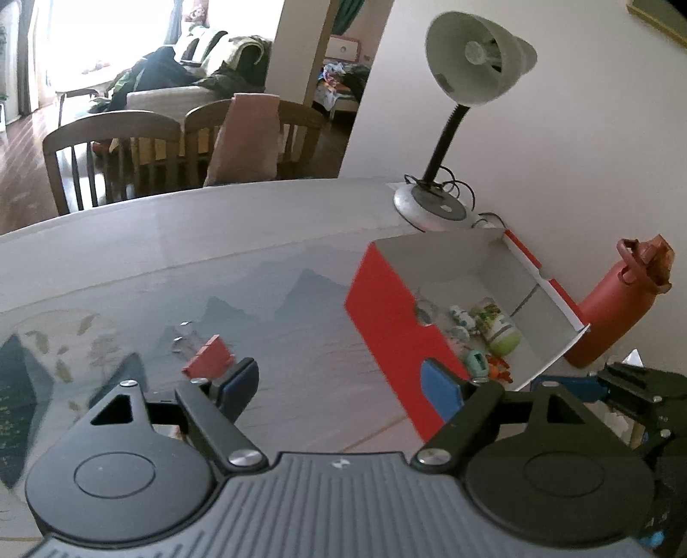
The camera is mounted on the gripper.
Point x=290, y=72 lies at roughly 159.2cm from the camera.
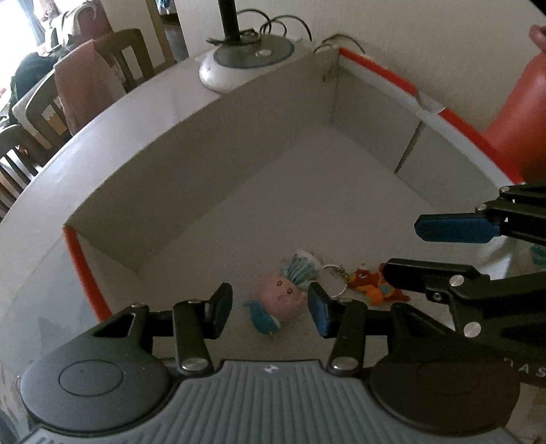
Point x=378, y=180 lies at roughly 24.3cm from the camera.
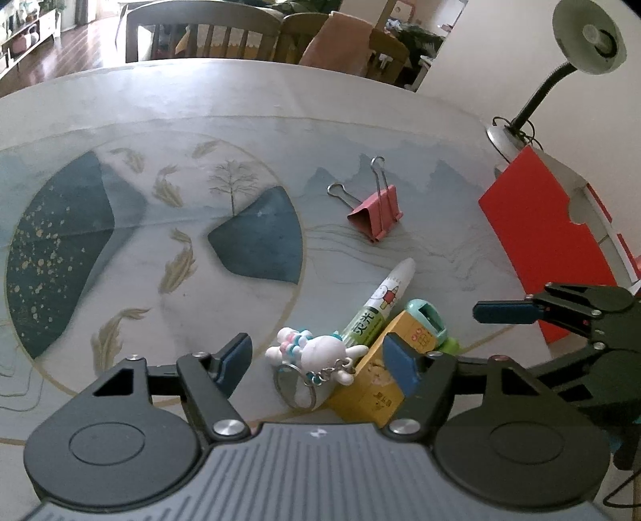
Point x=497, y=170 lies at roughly 42.5cm from the camera.
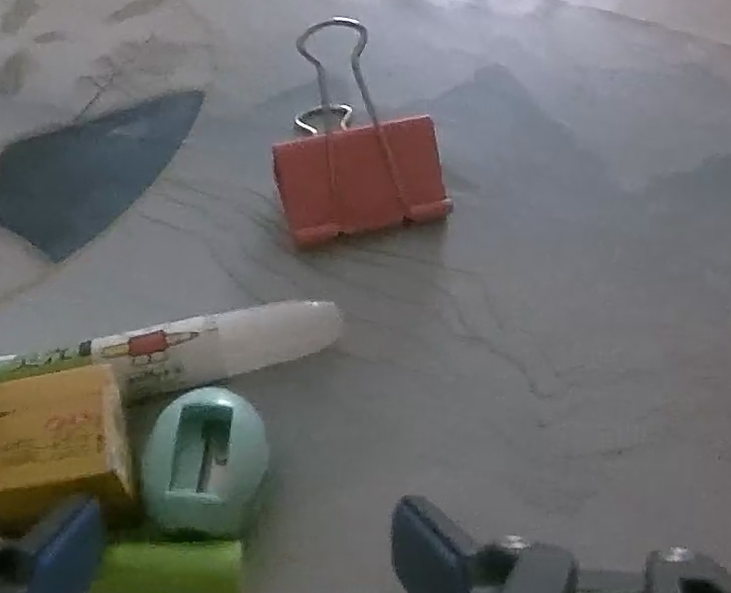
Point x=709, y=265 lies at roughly 21.9cm from the camera.
